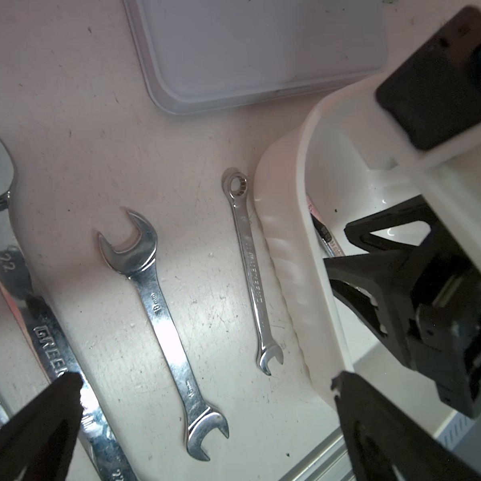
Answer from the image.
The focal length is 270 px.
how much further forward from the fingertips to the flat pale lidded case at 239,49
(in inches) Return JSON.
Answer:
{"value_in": 5.4}
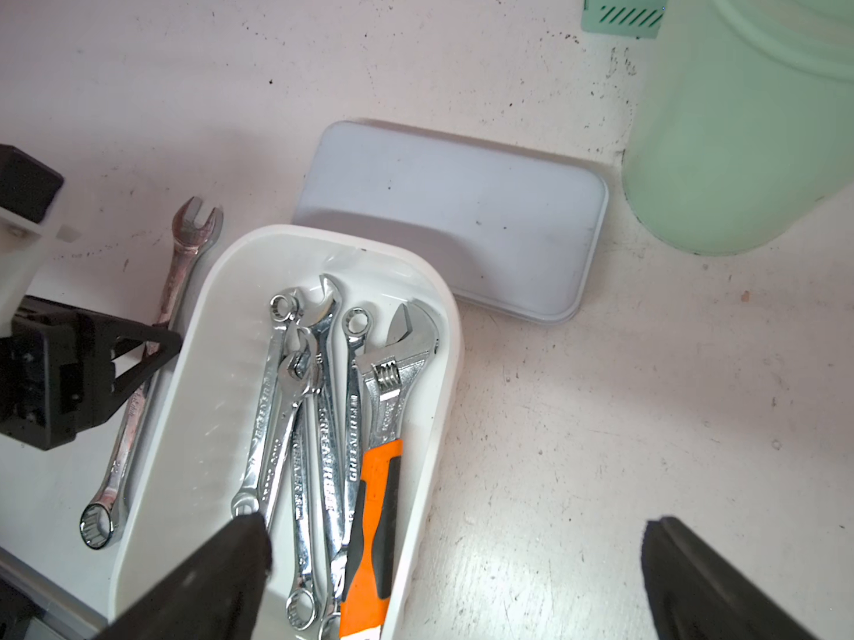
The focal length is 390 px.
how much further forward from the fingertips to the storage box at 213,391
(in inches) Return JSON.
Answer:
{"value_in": 5.9}
